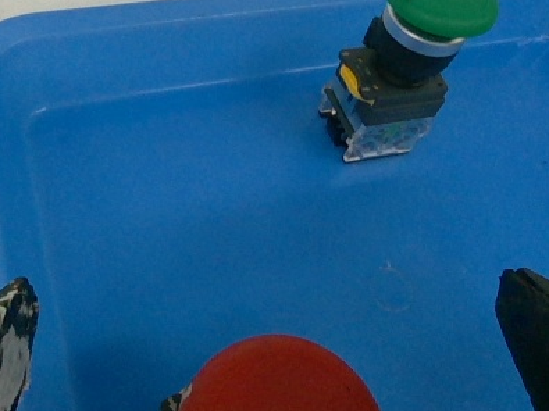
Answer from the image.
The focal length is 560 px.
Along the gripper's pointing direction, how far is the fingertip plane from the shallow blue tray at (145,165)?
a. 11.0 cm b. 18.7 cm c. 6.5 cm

a

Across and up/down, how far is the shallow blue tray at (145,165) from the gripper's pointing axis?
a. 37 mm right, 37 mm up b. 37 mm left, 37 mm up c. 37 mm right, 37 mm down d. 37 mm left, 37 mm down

d

